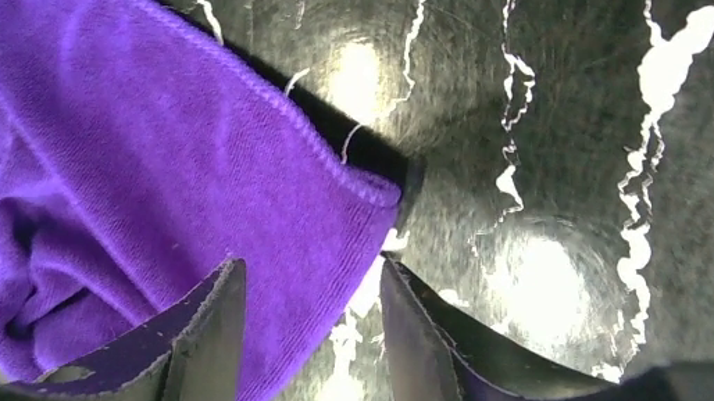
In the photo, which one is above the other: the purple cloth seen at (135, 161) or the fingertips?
the purple cloth seen at (135, 161)
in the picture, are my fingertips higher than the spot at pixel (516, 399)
yes
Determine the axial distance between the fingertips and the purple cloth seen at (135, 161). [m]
0.069 meters
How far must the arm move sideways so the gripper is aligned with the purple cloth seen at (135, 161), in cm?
7.0 centimeters to the left
